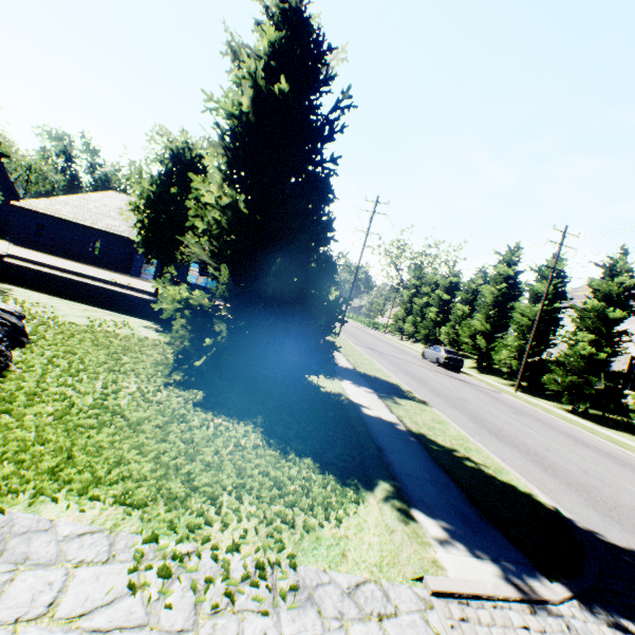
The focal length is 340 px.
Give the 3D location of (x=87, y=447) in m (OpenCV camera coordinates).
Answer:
(-2.74, 1.55, 4.08)

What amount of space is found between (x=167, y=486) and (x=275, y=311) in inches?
199

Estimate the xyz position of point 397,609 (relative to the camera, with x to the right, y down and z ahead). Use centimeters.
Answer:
(73, 264, 305)

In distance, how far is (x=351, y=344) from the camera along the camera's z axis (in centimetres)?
2441

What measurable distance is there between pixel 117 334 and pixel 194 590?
857cm

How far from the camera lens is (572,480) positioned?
8.06 meters

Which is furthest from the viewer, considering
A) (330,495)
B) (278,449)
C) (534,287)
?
(534,287)

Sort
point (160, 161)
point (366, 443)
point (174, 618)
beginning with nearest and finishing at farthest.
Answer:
point (174, 618) < point (366, 443) < point (160, 161)

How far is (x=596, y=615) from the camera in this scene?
3.57 metres

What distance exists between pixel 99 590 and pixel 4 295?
11.9 metres

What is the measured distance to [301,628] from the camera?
2.64 metres

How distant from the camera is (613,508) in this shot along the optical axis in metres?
6.95

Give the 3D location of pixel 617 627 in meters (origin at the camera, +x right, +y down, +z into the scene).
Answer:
(3.14, 3.24, 3.48)

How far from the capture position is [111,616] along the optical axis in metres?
2.36

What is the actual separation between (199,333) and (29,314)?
5.21 m

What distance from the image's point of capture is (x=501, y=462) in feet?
24.9

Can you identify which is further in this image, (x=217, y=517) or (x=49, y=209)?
(x=49, y=209)

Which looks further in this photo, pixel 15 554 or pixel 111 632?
pixel 15 554

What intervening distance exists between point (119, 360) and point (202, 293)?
2.41 m

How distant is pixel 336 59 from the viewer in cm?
891

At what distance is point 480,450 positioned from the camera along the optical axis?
315 inches

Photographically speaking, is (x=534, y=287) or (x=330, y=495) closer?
(x=330, y=495)

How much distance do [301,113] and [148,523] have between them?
8029 millimetres
